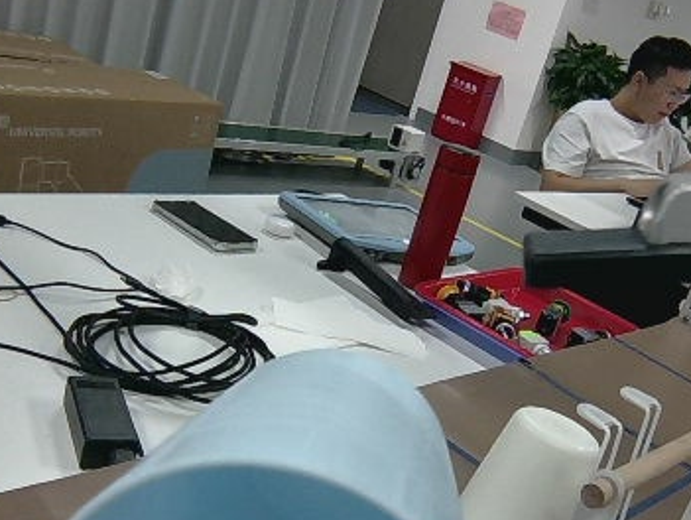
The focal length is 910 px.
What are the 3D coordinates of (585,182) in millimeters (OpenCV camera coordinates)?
(711, -231, 2679)

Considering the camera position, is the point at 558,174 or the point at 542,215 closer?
the point at 542,215

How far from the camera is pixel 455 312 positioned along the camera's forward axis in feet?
4.165

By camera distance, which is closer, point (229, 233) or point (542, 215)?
point (229, 233)

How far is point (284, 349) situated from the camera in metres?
1.085

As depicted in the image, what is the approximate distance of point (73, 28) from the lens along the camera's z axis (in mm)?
3821

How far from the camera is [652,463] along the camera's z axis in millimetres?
490

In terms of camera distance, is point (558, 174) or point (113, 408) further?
point (558, 174)

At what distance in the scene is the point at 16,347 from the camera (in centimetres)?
93.1

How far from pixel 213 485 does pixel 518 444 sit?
1.168 feet

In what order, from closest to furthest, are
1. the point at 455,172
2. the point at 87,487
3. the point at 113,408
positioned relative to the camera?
the point at 87,487 < the point at 113,408 < the point at 455,172

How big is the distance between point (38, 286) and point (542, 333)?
0.693 m

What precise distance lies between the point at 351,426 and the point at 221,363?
0.813 meters

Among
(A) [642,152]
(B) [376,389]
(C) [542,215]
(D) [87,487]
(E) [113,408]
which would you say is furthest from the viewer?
(A) [642,152]

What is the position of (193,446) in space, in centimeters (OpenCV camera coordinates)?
(-2.7, 3.4, 16.6)

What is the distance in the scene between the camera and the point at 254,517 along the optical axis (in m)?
0.214

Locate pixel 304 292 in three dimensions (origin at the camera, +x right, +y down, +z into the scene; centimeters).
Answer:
(-5.6, 4.5, 126.9)

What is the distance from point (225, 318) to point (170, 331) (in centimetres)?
7.2

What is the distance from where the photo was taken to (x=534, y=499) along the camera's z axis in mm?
525

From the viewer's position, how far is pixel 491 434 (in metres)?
0.858

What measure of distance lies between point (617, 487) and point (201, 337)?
665 mm

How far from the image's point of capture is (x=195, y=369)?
0.976 metres

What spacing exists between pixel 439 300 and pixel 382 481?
1.150m
